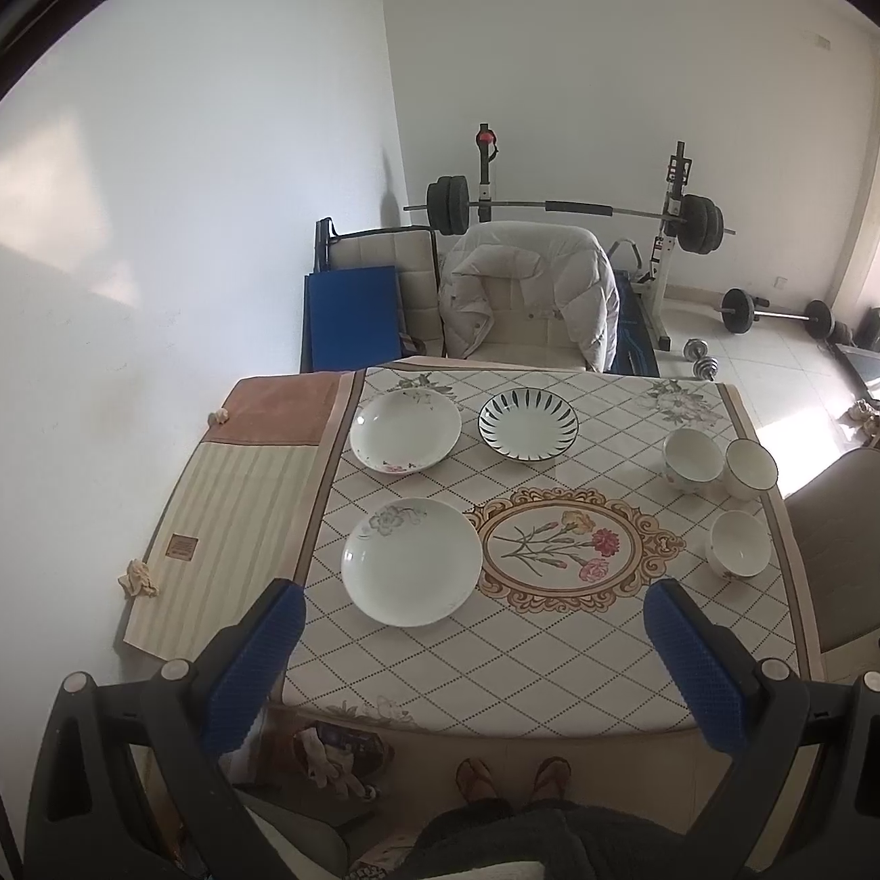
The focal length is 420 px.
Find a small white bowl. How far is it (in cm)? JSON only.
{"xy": [738, 542], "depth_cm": 57.3}
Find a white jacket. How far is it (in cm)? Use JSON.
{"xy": [562, 270], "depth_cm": 117.5}
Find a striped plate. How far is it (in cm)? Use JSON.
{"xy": [524, 423], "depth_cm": 77.4}
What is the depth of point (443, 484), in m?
0.699
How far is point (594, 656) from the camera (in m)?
0.505
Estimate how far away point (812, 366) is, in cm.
196.6
